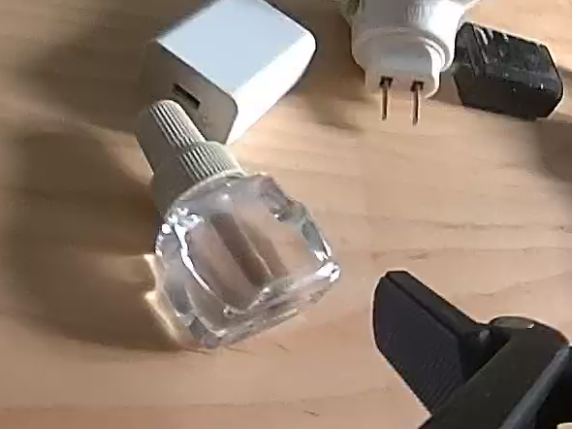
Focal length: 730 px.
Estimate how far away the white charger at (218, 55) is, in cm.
25.5
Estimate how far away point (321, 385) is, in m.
0.202
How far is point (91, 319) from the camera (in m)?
0.201
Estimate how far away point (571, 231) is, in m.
0.262
